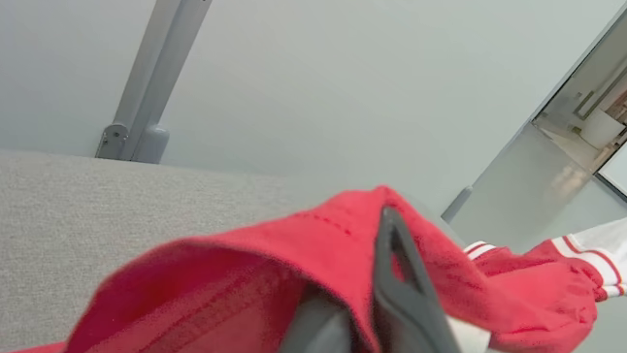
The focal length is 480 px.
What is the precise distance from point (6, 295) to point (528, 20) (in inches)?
43.92

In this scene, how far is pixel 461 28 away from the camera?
997 millimetres

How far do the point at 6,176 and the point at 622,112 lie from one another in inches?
188.12

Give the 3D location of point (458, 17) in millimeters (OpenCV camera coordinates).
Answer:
(301, -329, 973)

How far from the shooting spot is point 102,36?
678mm

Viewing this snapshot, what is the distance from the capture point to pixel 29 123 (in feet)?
2.323

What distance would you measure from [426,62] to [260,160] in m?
0.412

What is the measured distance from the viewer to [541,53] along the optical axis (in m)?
1.166

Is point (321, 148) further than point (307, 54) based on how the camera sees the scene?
Yes

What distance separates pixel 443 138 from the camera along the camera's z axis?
122.5 centimetres

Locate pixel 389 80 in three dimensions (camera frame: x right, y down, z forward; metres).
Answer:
(0.162, -0.202, 1.002)

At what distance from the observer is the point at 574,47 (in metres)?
1.212

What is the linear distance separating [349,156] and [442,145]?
297 mm

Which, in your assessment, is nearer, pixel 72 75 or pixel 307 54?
pixel 72 75

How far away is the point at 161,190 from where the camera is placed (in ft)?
1.611

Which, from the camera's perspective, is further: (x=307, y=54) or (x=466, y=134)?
(x=466, y=134)

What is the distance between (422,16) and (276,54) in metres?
0.310

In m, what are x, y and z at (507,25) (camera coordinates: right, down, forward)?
(0.435, -0.340, 1.047)

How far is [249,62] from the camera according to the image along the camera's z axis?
2.704 feet

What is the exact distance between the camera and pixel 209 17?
0.744 meters

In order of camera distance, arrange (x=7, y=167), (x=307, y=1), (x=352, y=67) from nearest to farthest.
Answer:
(x=7, y=167) < (x=307, y=1) < (x=352, y=67)

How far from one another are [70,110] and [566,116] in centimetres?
465.6

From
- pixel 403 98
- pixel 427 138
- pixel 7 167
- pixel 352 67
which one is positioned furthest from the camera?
pixel 427 138
